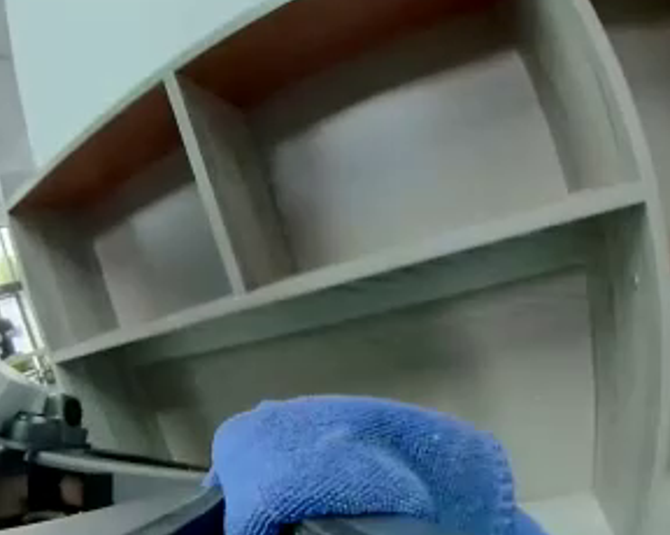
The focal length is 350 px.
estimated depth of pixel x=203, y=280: 44 centimeters.
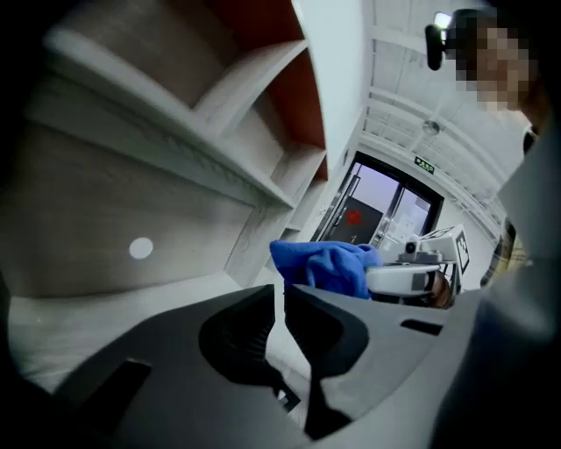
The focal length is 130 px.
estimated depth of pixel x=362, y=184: 215 centimeters.
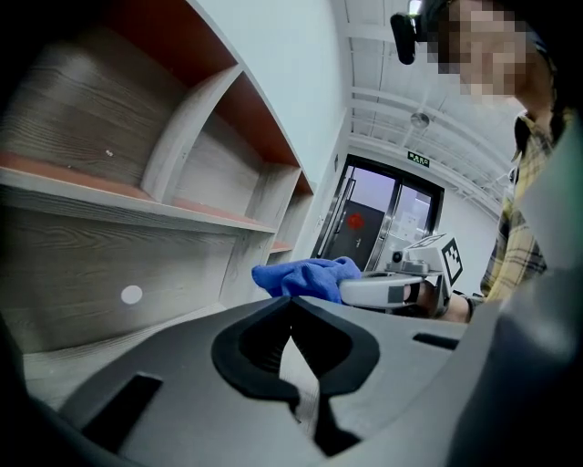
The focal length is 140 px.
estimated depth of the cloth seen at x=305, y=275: 14 centimeters.
